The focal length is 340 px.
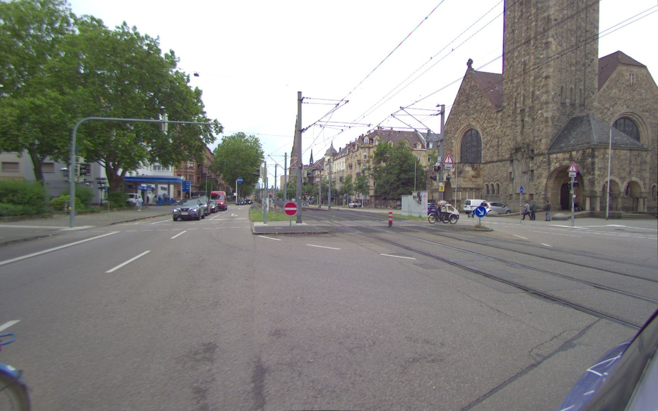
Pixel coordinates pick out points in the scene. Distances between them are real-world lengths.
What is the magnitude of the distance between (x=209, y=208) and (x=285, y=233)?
24.9m

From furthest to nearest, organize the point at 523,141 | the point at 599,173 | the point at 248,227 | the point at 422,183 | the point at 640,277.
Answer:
1. the point at 422,183
2. the point at 523,141
3. the point at 599,173
4. the point at 248,227
5. the point at 640,277

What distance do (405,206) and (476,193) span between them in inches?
868

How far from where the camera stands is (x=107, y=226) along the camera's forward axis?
1870 cm

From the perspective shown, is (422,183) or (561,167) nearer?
(561,167)

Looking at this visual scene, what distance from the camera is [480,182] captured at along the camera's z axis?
4746cm

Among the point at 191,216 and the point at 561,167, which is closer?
the point at 191,216

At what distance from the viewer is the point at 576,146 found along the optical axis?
34362mm

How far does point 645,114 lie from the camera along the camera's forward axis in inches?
1682

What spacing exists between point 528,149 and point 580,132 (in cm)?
519

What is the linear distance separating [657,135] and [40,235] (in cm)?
6183

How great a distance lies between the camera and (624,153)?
32.9 meters

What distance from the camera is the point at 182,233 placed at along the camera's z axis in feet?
48.4

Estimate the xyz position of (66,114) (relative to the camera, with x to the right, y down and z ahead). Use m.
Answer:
(-23.59, -7.66, 31.09)

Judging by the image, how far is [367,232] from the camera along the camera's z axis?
1472 cm

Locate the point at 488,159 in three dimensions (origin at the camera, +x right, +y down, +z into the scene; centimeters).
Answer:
(2253, -563, 4672)

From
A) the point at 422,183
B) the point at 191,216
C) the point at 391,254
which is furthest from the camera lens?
the point at 422,183

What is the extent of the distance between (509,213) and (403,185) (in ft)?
82.7

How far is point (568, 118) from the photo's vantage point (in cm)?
3790

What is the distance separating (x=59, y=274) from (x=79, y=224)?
14.3 meters

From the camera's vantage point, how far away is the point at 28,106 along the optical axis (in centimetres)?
2914

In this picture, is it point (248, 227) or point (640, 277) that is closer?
point (640, 277)

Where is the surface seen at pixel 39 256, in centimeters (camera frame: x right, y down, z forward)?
(-789, 145, 942)
